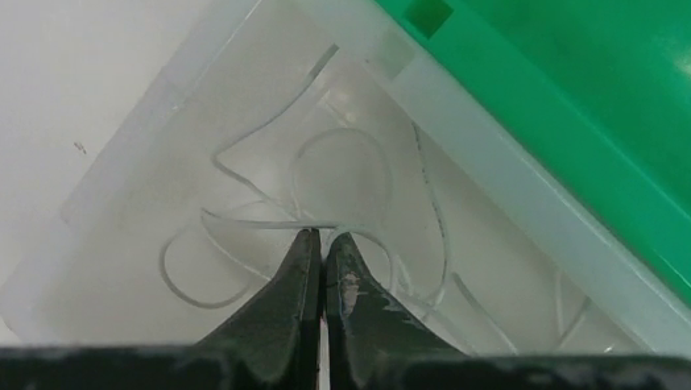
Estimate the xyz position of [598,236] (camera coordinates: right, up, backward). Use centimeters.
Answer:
(4.3, -0.7, -9.8)

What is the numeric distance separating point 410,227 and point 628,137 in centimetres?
7.0

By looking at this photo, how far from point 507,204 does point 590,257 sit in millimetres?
17

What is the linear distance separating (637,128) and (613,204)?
77 mm

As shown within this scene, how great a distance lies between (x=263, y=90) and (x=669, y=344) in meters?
0.143

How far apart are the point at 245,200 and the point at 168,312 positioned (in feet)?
0.192

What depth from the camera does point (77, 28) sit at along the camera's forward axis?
0.216 metres

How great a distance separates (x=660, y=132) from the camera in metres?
0.159

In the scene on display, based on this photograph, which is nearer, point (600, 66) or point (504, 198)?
point (504, 198)

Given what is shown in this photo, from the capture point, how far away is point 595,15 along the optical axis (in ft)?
0.522

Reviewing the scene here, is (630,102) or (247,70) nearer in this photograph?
(630,102)

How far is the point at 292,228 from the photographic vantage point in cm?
20.3

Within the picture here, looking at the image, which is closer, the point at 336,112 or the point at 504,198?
the point at 504,198

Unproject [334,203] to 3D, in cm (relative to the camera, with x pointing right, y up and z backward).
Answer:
(-0.4, -0.3, -19.6)

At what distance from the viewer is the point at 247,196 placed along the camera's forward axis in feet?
0.678

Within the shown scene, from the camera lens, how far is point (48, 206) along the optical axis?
0.234 metres

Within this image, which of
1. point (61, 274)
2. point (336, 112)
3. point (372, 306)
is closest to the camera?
point (372, 306)

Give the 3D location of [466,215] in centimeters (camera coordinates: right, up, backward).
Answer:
(3.8, -0.6, -18.4)

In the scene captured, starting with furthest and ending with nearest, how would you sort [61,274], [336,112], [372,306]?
[336,112], [61,274], [372,306]

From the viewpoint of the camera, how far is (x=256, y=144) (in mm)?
202

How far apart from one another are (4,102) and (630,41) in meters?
0.235

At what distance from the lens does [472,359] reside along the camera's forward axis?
34 mm

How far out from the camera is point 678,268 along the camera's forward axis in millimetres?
94
